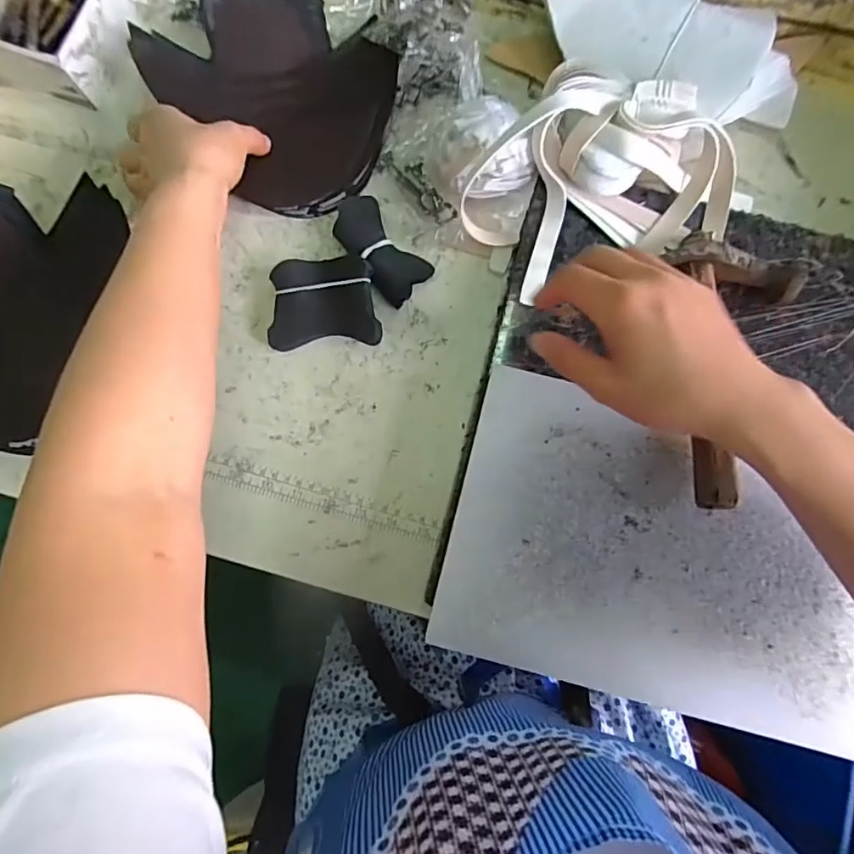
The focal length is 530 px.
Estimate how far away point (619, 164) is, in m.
0.371
